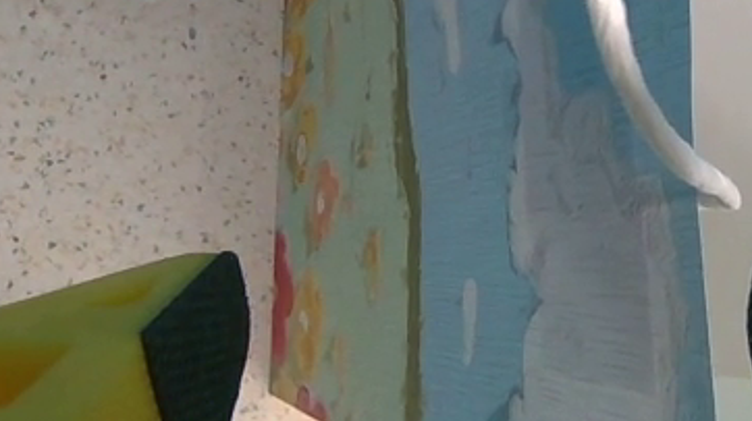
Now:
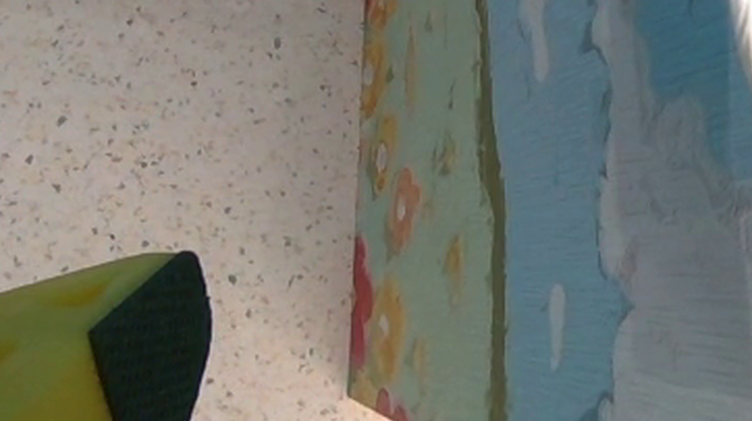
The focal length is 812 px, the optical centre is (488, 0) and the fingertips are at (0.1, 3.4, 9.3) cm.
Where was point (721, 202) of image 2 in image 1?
[624, 197]
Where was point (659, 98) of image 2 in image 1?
[566, 91]
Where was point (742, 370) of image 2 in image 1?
[642, 365]
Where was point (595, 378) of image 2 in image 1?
[506, 373]
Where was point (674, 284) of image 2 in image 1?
[579, 280]
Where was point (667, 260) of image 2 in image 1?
[574, 255]
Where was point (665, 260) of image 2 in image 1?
[572, 255]
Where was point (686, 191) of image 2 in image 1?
[591, 186]
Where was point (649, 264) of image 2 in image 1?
[556, 259]
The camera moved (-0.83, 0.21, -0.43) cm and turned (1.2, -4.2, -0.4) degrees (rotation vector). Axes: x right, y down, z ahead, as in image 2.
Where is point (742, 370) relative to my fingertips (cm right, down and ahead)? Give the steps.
Match in image 1: (642, 365)
Lens distortion: small
Without the rotation = (642, 365) rotated by (-1.2, 4.2, 0.4) degrees = (704, 393)
Shift in x = 704 - 742 = -38 px
Pixels from centre = 704 - 488 = 216 px
Depth = (focal length * move right - pixels from centre * move ahead) / shift = (812 * (-0.83) - 216 * (-0.43)) / (-38) = (-673.96 - (-92.88)) / (-38) = -581.08 / (-38) = 15.3 cm
Right of the camera = (x - centre x) * depth / focal length = (742 - 488) * 15.3 / 812 = 4.8 cm
Down from the camera = (y - centre y) * depth / focal length = (370 - 0) * 15.3 / 812 = 7.0 cm
From the fingertips = (right, down, depth) - fingertips = (4.8, 7.0, 15.3) - (0.1, 3.4, 9.3) = (4.7, 3.6, 6.0) cm
Between the fingers? no
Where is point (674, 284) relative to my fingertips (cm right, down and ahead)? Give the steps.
Match in image 1: (579, 280)
Lens distortion: small
Without the rotation = (579, 280) rotated by (-1.2, 4.2, 0.4) degrees = (639, 303)
Shift in x = 639 - 674 = -35 px
Pixels from centre = 639 - 488 = 151 px
Depth = (focal length * move right - pixels from centre * move ahead) / shift = (812 * (-0.83) - 151 * (-0.43)) / (-35) = (-673.96 - (-64.93)) / (-35) = -609.03 / (-35) = 17.4 cm
Right of the camera = (x - centre x) * depth / focal length = (674 - 488) * 17.4 / 812 = 4.0 cm
Down from the camera = (y - centre y) * depth / focal length = (284 - 0) * 17.4 / 812 = 6.1 cm
From the fingertips = (right, down, depth) - fingertips = (4.0, 6.1, 17.4) - (0.1, 3.4, 9.3) = (3.9, 2.7, 8.1) cm
Between the fingers? no
